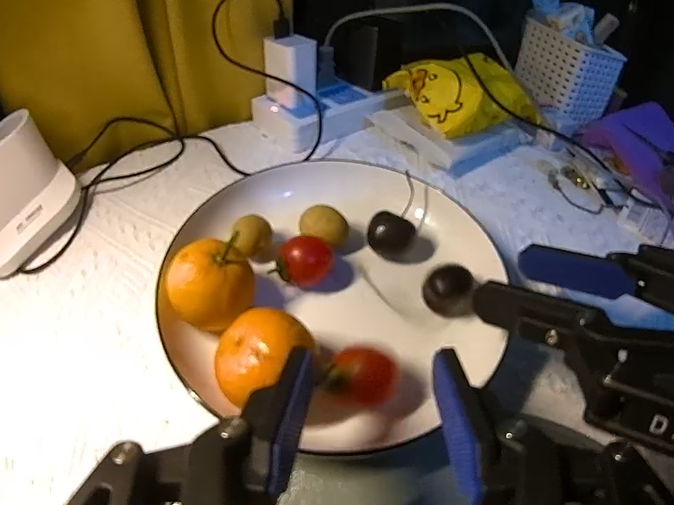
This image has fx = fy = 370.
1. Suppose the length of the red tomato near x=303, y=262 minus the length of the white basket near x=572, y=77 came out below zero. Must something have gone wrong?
no
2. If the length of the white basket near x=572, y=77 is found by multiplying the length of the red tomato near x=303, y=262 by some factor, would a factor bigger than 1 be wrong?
no
